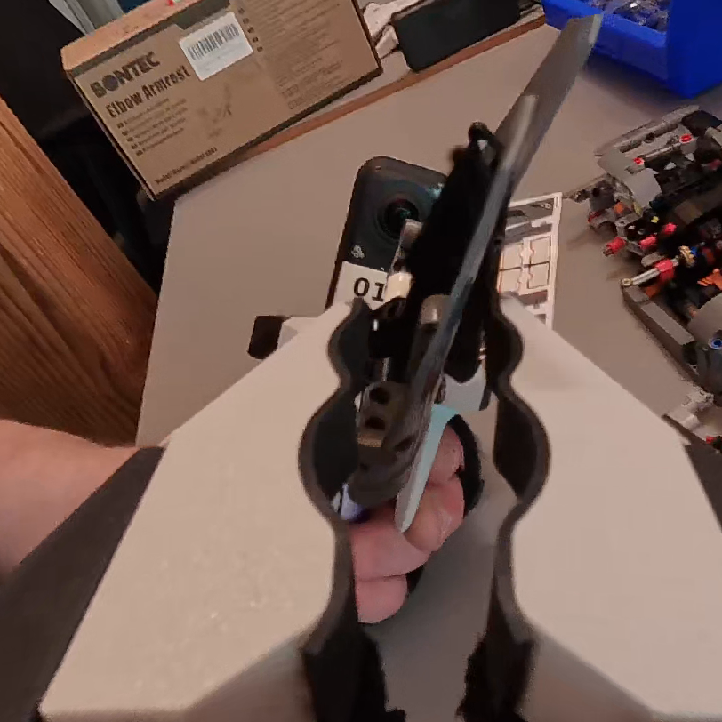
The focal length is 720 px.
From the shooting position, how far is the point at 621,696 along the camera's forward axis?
0.062 m

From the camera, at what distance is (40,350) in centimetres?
80.1

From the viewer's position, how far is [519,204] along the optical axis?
0.516 meters

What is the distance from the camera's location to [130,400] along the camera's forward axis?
0.853m

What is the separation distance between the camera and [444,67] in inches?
29.61

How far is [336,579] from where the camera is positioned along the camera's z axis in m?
0.075
